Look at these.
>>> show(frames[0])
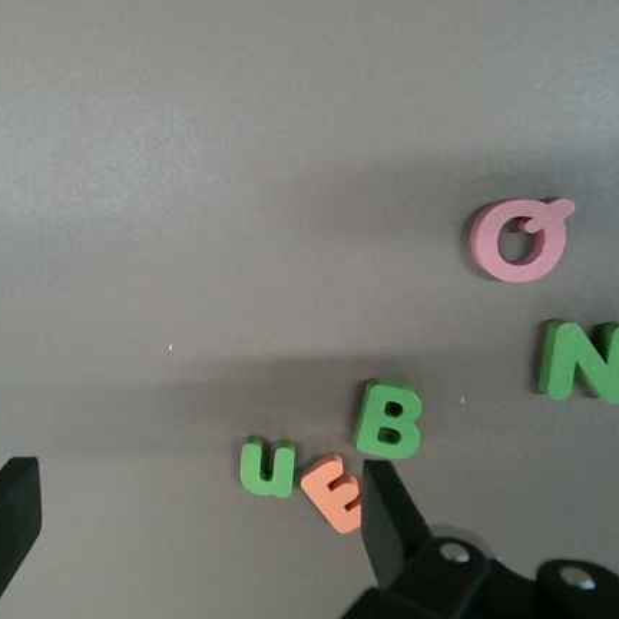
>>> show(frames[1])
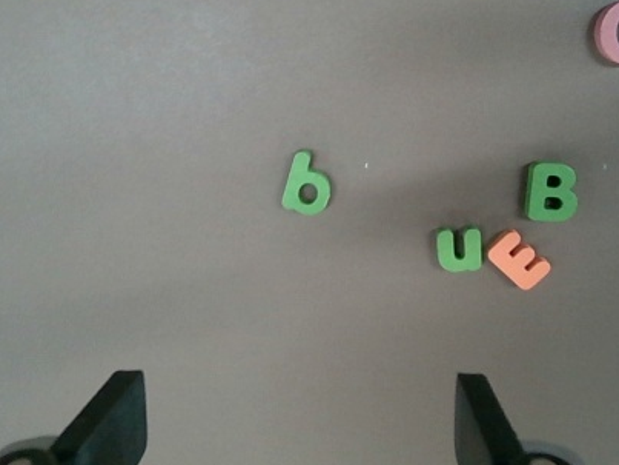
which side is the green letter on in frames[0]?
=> Right
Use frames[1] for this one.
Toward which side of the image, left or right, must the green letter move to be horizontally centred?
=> Left
